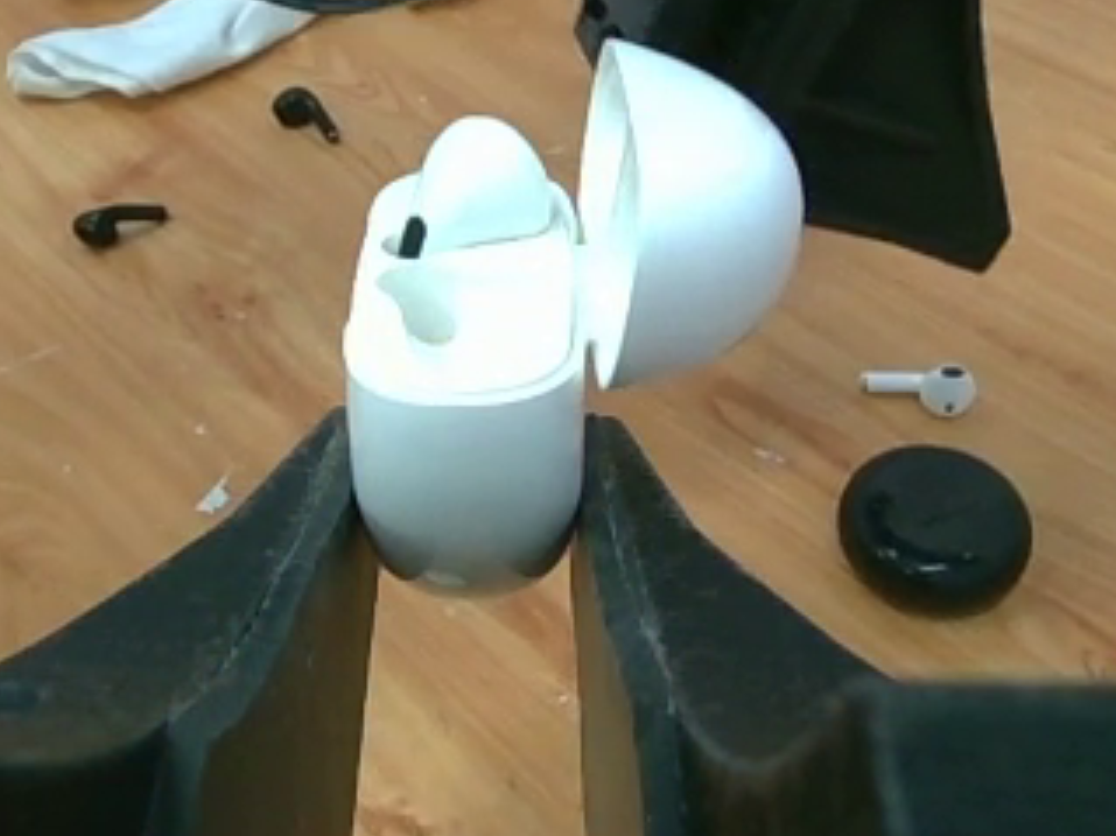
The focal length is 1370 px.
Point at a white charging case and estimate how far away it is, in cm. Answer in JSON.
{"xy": [470, 334], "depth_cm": 11.2}
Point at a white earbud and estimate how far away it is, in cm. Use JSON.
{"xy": [946, 386], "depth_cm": 39.8}
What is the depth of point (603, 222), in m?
0.12
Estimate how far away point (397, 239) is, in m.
0.12
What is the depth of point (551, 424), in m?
0.11
